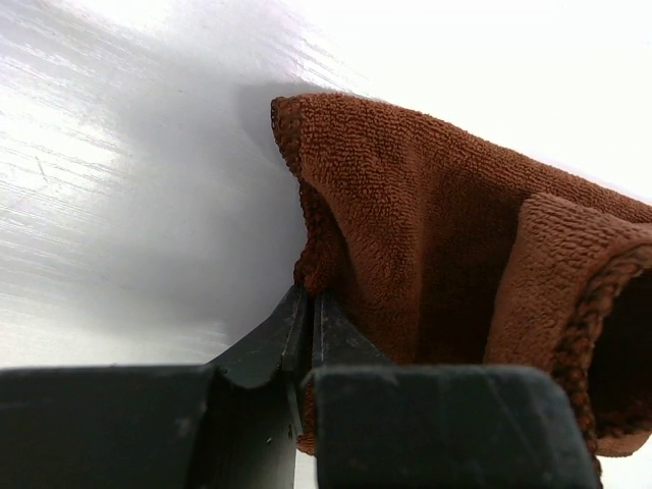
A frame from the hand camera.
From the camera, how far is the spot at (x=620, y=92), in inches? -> 6.1 in.
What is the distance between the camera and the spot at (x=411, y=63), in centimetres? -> 12.4 cm.
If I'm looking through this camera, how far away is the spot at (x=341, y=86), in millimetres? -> 121 mm.
